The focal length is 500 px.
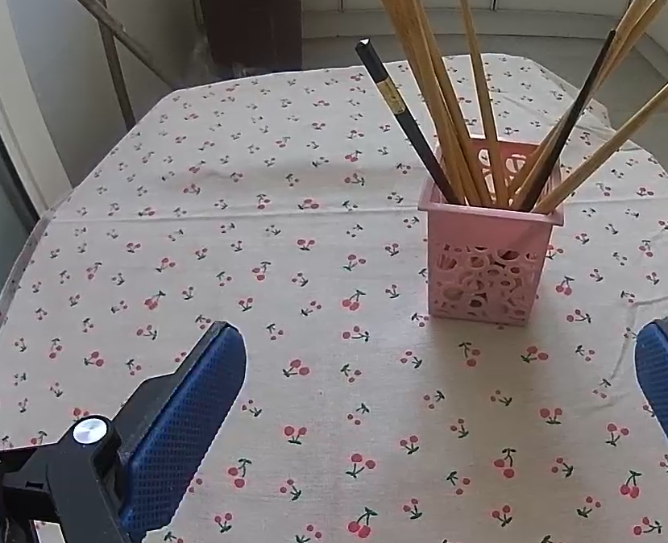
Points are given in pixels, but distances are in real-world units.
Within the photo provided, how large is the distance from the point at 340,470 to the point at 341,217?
0.209 meters

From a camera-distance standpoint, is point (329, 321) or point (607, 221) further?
point (607, 221)

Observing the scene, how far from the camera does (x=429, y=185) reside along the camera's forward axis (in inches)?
10.58

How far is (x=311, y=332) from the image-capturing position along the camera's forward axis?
0.335 m

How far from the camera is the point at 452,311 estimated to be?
323 mm

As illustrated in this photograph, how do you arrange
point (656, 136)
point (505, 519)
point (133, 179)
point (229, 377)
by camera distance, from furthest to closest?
1. point (656, 136)
2. point (133, 179)
3. point (505, 519)
4. point (229, 377)

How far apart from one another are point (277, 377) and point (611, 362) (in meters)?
0.216

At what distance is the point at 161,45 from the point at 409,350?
0.964 meters

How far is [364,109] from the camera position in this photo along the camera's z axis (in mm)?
496

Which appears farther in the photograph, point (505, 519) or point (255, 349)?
point (255, 349)

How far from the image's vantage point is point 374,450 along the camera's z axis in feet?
0.904

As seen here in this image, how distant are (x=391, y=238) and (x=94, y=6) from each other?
488mm

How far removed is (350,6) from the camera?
115.2cm

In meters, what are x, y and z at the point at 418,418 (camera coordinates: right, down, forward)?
(0.047, 0.088, 0.285)

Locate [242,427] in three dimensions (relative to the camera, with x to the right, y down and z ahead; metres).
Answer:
(-0.059, 0.096, 0.293)

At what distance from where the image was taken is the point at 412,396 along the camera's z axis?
0.295 metres

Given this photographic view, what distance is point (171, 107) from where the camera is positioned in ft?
1.841

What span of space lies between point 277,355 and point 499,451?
151mm

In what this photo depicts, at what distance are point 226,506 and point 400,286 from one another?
0.631 feet

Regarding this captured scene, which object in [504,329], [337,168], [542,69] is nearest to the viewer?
[504,329]

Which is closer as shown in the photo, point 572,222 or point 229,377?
point 229,377

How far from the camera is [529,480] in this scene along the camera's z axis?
0.248 m

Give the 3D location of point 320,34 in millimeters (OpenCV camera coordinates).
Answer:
(-56, -622, 1219)
